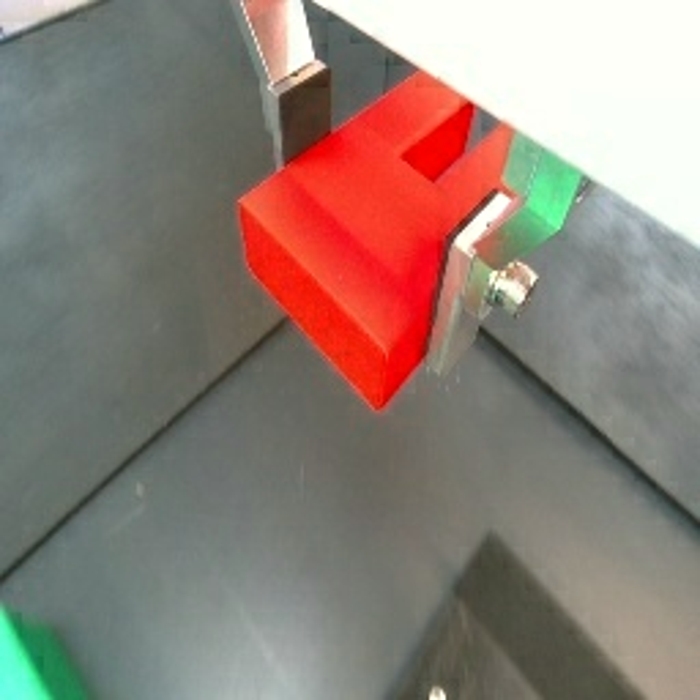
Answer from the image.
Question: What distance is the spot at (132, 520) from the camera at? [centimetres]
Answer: Around 29.6 centimetres.

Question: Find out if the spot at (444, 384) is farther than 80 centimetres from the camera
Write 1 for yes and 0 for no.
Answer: 0

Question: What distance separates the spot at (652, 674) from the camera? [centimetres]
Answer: Around 26.0 centimetres.

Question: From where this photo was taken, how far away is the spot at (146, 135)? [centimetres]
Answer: Around 30.0 centimetres.

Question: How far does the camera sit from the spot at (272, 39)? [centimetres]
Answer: Around 13.8 centimetres.

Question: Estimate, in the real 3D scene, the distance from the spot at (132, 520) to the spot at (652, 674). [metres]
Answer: Around 0.343 metres.

